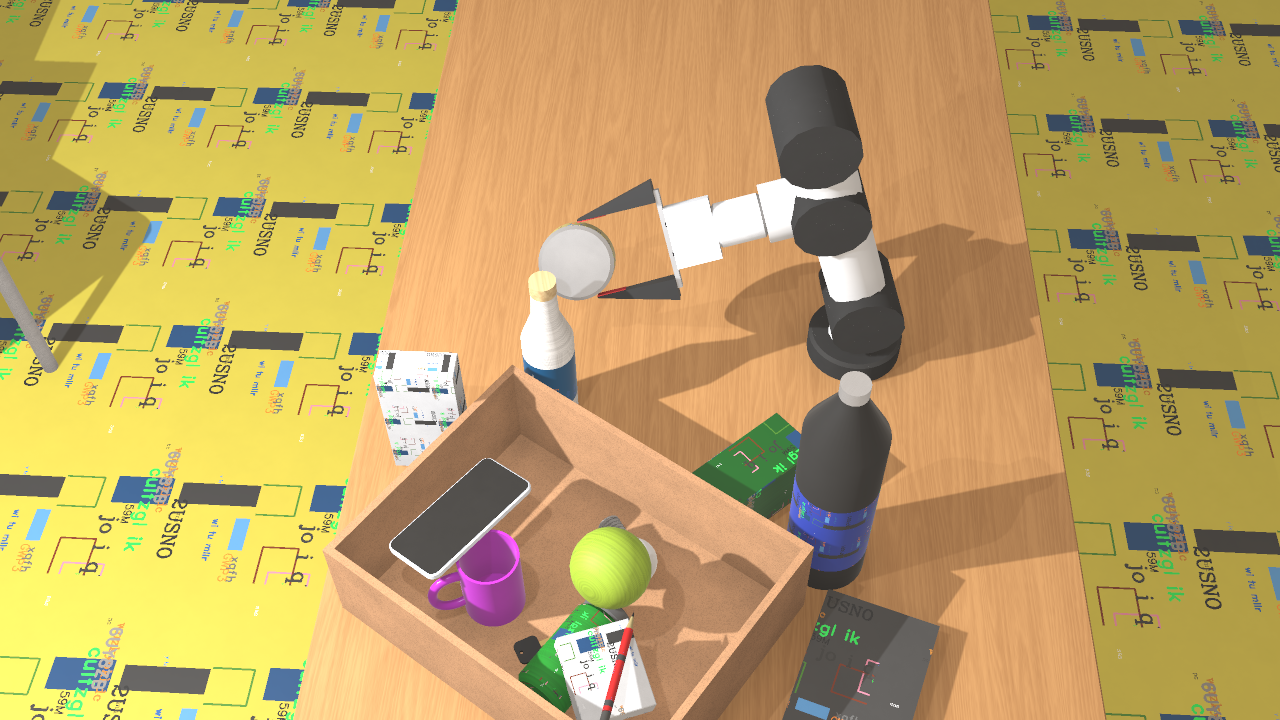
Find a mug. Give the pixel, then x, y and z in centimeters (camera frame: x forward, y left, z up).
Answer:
(486, 567), at (149.4, 16.7, -22.6)

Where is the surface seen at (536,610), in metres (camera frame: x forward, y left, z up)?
(1.483, 0.112, -0.270)

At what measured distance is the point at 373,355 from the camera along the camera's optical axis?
268.2cm

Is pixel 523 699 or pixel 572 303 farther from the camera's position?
pixel 572 303

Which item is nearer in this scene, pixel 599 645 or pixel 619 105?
pixel 599 645

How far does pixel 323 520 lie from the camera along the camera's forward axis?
8.022ft

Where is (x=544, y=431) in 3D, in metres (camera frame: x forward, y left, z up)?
(1.586, 0.110, -0.083)

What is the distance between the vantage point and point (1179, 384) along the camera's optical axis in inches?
103.36

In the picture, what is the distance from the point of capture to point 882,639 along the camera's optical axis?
143.7 centimetres

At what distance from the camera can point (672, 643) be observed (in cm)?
145.7

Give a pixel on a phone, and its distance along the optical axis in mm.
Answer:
(459, 518), 1445 mm

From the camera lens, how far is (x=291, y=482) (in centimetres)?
249.7

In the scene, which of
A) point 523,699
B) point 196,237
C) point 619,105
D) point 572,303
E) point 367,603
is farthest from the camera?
point 196,237

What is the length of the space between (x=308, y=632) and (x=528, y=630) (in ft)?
3.152

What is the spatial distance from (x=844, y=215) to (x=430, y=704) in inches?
26.51

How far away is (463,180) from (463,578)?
2.258ft

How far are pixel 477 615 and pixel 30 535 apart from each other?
4.355ft

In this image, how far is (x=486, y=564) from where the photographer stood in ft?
4.888

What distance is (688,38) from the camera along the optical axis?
2.099 meters
